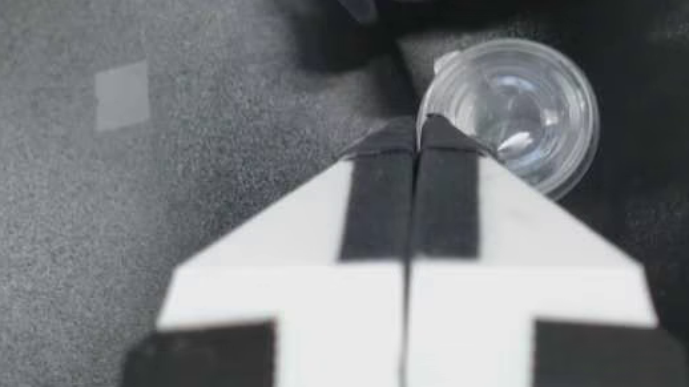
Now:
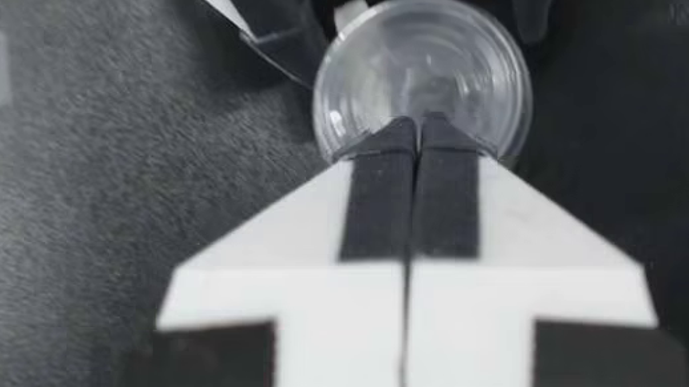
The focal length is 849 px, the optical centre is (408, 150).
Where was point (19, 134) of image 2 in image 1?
[155, 148]
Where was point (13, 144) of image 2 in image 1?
[150, 156]
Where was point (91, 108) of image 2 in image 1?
[219, 129]
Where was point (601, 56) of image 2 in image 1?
[660, 109]
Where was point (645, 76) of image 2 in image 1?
out of view
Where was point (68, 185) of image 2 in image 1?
[196, 193]
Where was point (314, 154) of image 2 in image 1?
hidden
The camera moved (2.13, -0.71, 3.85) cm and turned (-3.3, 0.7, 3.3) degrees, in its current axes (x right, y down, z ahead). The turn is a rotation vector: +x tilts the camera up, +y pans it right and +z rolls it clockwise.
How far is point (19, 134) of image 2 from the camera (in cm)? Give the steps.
In image 1: (155, 148)
Lens distortion: small
Corrected for the turn = (155, 148) rotated by (3.3, -0.7, -3.3) degrees = (142, 114)
Shift in x = 142 - 19 = 123 px
Pixels from centre = 142 - 408 = -266 px
Depth = (focal length * move right - pixels from centre * move ahead) / shift = (849 * 2.13 - (-266) * 3.85) / 123 = (1808.37 - (-1024.1)) / 123 = 2832.47 / 123 = 23.0 cm
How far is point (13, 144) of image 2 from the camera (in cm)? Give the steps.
In image 1: (150, 156)
Lens distortion: small
Corrected for the turn = (150, 156) rotated by (3.3, -0.7, -3.3) degrees = (138, 122)
Shift in x = 138 - 13 = 125 px
Pixels from centre = 138 - 408 = -270 px
Depth = (focal length * move right - pixels from centre * move ahead) / shift = (849 * 2.13 - (-270) * 3.85) / 125 = (1808.37 - (-1039.5)) / 125 = 2847.87 / 125 = 22.8 cm
